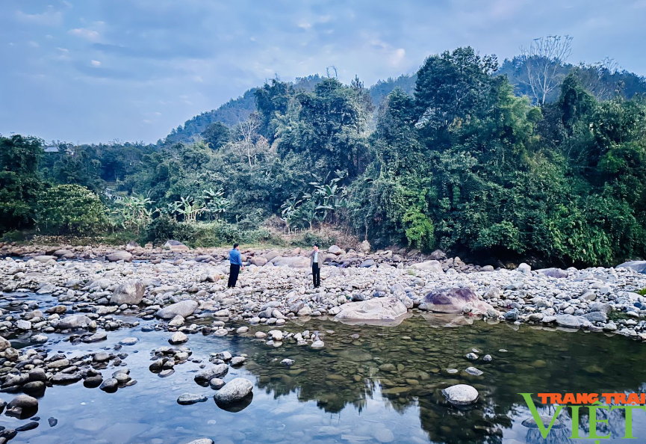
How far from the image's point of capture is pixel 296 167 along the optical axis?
27.6 meters

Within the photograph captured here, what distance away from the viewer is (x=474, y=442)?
14.0 ft

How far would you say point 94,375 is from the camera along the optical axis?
5.86m

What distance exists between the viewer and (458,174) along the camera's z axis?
19891mm

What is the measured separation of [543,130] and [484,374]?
760 inches

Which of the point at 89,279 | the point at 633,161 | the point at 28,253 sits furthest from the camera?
the point at 28,253

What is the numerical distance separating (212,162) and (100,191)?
30.8ft

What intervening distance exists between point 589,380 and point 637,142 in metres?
16.4

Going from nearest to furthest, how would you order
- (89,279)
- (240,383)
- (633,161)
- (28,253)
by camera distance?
1. (240,383)
2. (89,279)
3. (633,161)
4. (28,253)

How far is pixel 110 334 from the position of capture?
7902 mm

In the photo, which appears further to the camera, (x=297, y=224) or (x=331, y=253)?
(x=297, y=224)

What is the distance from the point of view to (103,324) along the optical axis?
8.50 metres

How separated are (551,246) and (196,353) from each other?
16181 millimetres

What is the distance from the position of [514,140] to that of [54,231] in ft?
89.2

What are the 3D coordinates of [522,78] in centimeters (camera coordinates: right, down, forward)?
(2746, -1980, 5378)

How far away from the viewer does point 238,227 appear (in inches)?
1024

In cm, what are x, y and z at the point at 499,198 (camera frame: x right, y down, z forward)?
(852, -114, 1888)

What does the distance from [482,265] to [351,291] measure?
10.4 metres

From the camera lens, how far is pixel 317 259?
11844mm

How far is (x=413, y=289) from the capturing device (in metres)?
11.5

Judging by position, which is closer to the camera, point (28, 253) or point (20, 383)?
point (20, 383)

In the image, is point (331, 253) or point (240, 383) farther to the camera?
point (331, 253)

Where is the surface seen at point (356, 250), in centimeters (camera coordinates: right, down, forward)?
(194, 162, 2256)
